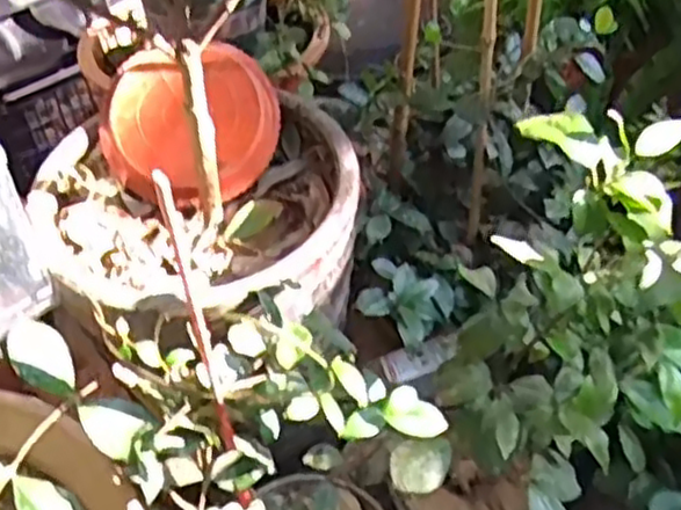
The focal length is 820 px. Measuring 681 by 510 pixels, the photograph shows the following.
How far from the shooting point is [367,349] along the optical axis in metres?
1.232

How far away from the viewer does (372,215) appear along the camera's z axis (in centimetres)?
101.2

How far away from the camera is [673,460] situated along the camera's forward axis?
0.880m

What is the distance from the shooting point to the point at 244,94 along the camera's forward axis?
0.864 m

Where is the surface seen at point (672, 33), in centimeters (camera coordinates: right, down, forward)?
(45.8, -30.7, 115.6)

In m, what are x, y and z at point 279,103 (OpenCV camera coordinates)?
(-0.066, -0.164, 0.888)

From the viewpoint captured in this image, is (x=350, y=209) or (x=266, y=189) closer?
(x=350, y=209)

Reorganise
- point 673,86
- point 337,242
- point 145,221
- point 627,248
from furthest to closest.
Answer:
point 673,86 > point 145,221 > point 337,242 > point 627,248

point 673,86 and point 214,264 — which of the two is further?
point 673,86

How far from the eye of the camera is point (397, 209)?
3.366ft

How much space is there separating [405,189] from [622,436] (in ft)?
1.385

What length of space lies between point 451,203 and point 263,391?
0.563 m

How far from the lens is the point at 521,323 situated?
0.692 metres

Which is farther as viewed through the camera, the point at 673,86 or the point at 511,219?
the point at 673,86

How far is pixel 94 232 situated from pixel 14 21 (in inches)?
30.95

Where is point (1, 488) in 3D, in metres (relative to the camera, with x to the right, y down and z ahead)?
(-0.225, 0.155, 0.539)

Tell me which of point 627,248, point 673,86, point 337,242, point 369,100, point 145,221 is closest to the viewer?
point 627,248

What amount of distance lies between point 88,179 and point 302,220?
22.7 centimetres

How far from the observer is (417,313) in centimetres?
93.8

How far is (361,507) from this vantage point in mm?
855

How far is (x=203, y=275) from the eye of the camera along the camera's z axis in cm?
78.8

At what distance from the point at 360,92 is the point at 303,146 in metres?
0.117

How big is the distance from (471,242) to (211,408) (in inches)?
21.43
